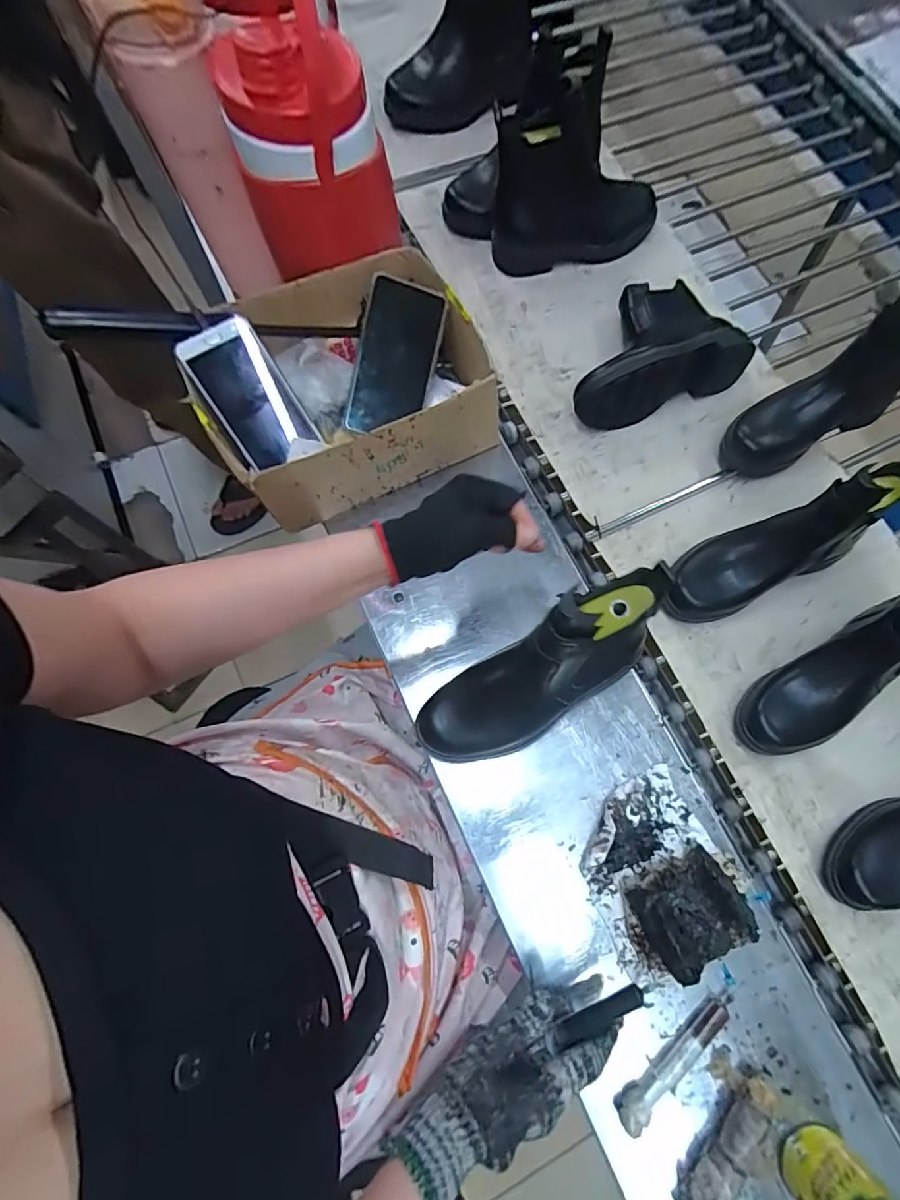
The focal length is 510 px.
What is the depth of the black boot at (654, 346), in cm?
64.1
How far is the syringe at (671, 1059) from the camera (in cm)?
44.2
